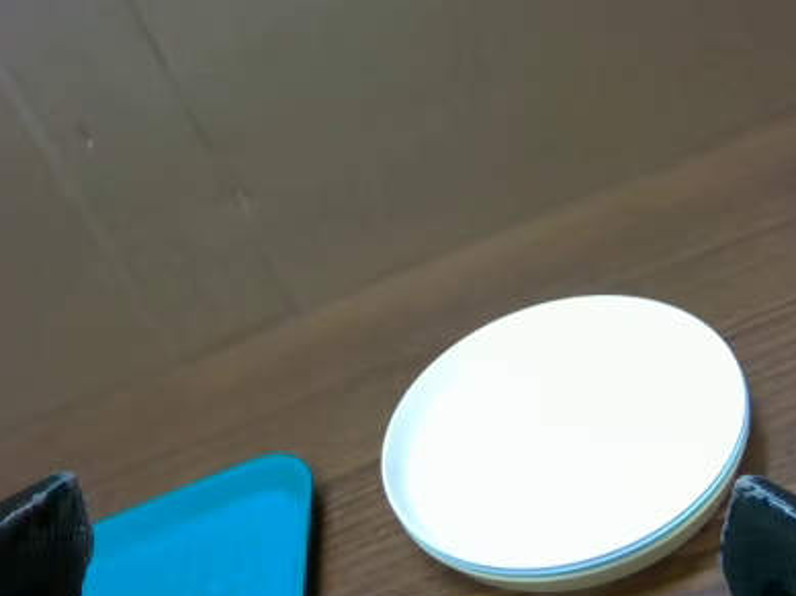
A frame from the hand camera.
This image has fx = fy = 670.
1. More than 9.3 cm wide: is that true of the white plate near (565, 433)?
Yes.
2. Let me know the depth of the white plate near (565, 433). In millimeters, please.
348 mm from the camera.
